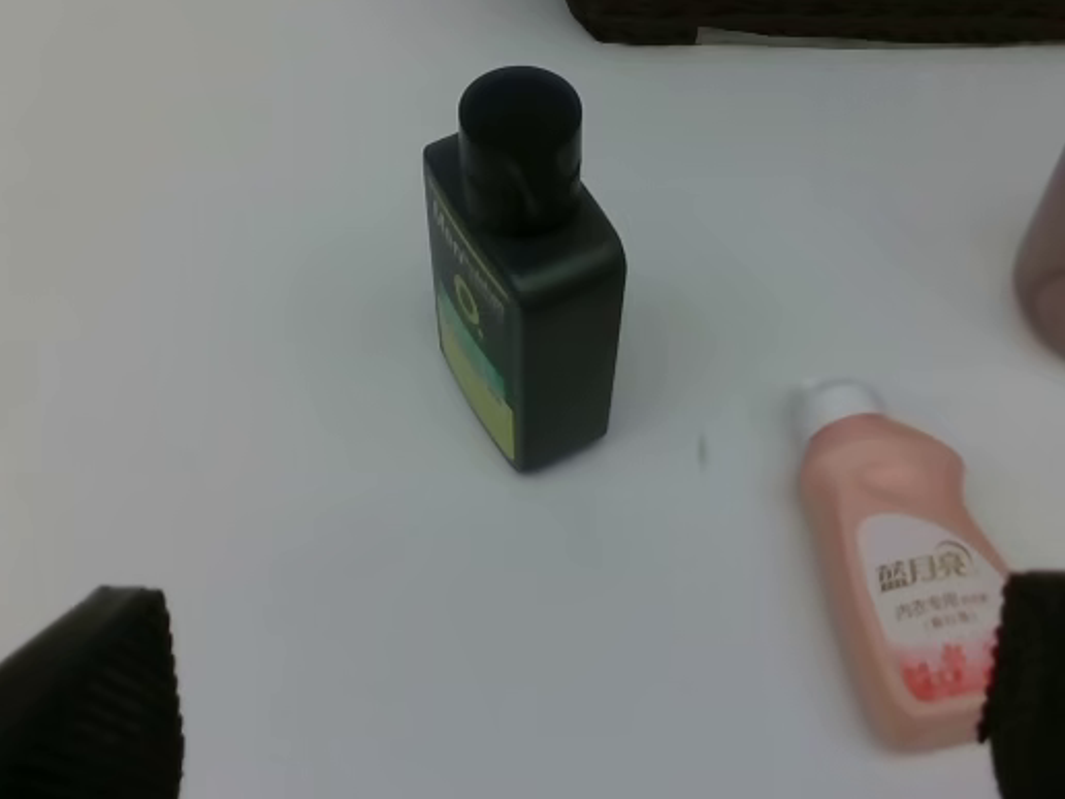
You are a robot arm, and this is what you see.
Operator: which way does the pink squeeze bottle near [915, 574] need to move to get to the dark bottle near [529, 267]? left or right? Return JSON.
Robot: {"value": "left"}
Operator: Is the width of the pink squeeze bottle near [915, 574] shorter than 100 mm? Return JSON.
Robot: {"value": true}
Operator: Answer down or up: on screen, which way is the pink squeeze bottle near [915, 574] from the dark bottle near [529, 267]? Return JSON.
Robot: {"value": "down"}
